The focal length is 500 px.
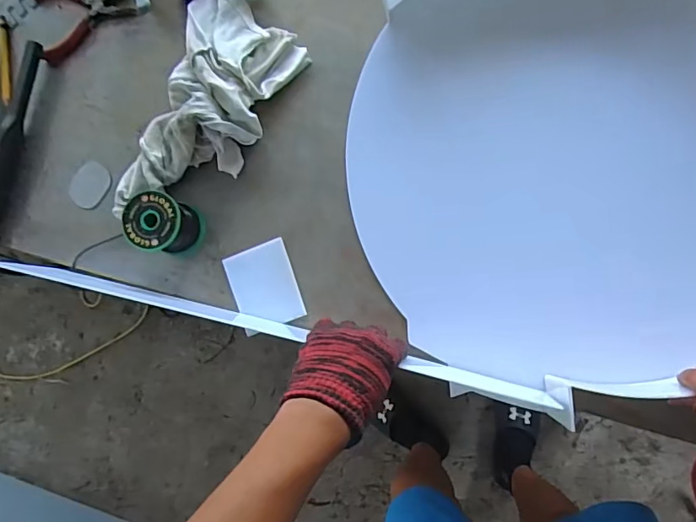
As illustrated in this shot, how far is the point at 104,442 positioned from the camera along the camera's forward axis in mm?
1497

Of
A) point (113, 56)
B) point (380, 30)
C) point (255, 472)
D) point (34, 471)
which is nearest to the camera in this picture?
point (255, 472)

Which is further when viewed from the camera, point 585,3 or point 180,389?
point 180,389

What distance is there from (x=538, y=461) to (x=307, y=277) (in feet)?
3.124

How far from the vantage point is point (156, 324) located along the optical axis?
148.5 cm

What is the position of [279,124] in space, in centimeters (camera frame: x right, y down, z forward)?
(-8.4, -17.2, 65.4)

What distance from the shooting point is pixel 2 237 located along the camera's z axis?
2.322 feet

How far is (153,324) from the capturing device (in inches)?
58.62

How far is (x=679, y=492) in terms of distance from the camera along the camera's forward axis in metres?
1.166

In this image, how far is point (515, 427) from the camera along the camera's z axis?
119.9 cm

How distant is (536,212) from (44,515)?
1.756m

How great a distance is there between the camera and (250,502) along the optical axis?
0.358 metres

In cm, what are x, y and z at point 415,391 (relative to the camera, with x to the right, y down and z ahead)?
(17.6, 33.7, 127.5)

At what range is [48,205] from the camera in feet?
2.340

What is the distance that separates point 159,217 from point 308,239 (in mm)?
172

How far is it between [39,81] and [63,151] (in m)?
0.105

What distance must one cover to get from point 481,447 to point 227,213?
959mm

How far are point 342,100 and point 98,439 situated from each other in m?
1.320

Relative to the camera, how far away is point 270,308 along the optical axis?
62.8 centimetres

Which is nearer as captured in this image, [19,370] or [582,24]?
[582,24]

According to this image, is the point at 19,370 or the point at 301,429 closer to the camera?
the point at 301,429

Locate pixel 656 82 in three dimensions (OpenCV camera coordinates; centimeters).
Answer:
(41.0, -23.6, 64.3)

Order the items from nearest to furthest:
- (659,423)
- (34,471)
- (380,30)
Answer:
(659,423) < (380,30) < (34,471)
